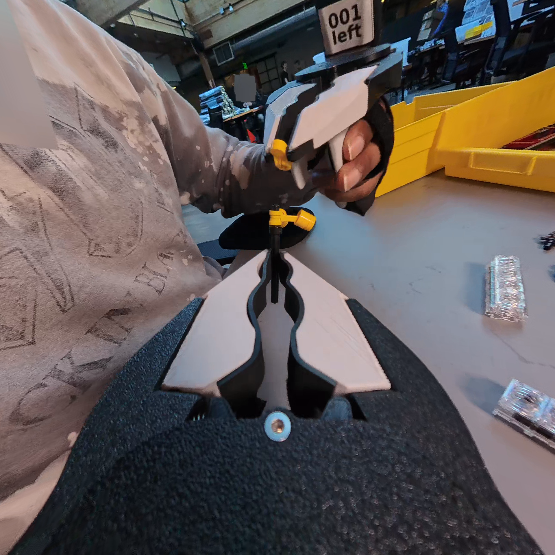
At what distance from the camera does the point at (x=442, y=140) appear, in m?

0.390m.

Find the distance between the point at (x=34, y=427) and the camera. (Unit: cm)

15.0cm.

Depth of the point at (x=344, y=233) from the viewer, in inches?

14.4in.

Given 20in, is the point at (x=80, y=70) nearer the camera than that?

Yes.

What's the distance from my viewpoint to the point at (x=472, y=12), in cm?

356.9cm.

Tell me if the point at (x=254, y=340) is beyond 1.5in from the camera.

Yes.

